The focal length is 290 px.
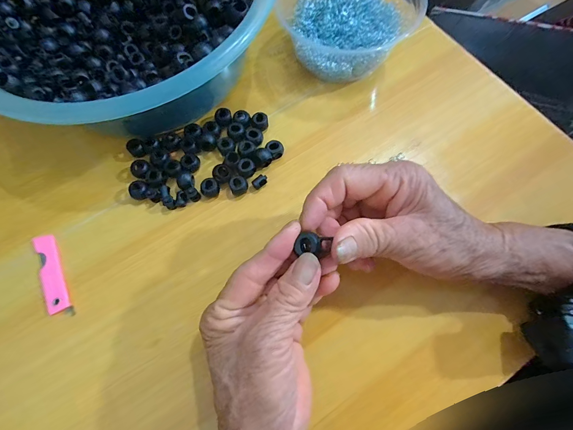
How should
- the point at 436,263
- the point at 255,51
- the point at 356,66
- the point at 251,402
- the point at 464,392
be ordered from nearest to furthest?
the point at 251,402
the point at 436,263
the point at 464,392
the point at 356,66
the point at 255,51

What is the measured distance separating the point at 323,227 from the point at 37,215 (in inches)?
10.57

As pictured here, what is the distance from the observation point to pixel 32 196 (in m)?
0.273

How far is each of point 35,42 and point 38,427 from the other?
345 mm

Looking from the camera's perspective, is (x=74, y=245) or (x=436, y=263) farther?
(x=74, y=245)

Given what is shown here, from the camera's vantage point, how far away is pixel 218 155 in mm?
283

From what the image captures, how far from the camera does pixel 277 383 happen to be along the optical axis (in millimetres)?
150

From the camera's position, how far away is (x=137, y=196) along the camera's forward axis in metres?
0.264

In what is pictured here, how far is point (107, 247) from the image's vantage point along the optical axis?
9.94 inches

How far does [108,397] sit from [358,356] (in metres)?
0.192

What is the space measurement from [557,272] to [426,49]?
251mm

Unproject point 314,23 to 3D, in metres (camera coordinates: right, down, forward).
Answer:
(0.028, -0.196, 0.294)

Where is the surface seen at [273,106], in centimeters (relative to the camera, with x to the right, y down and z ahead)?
(-1.4, -11.2, 29.7)

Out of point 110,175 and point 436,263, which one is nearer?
point 436,263

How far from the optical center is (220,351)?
167 mm

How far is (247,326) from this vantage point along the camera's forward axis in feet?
0.549

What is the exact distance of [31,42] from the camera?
264 mm

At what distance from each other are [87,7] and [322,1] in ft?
0.762

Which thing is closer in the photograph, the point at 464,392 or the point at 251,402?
the point at 251,402

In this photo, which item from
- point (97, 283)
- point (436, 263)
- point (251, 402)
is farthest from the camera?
point (97, 283)

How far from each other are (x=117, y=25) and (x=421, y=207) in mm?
333

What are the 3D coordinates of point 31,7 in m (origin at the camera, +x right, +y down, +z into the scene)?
(-0.242, -0.198, 0.273)

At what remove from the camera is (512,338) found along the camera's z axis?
8.79 inches
